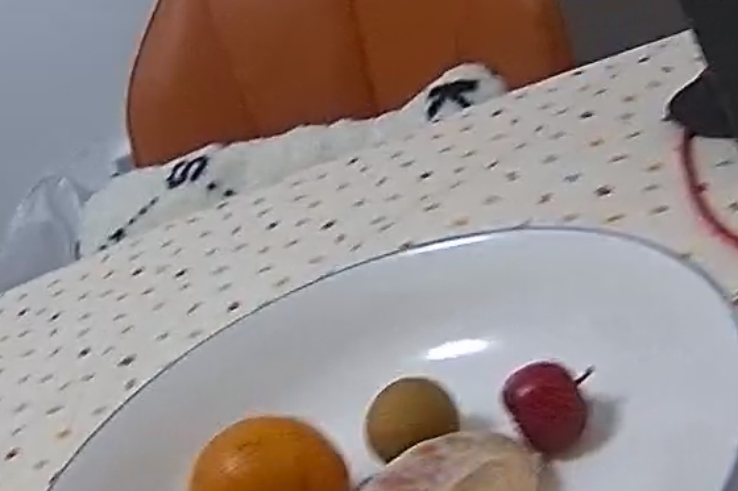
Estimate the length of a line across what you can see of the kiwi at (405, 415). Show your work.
Real size ≈ 2.6 cm
Endpoints: (365, 434), (450, 395)
Apparent size = √((450 − 365)² + (434 − 395)²) = 94 px
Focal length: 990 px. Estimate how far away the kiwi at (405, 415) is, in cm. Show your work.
Depth = focal length × real size ÷ apparent size = 990 × 2.6 ÷ 94 = 27.4 cm
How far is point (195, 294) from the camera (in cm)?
48.7
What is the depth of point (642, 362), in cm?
26.1
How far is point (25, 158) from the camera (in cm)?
183.2
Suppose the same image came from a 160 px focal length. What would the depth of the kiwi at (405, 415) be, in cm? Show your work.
Depth = focal length × real size ÷ apparent size = 160 × 2.6 ÷ 94 = 4.4 cm
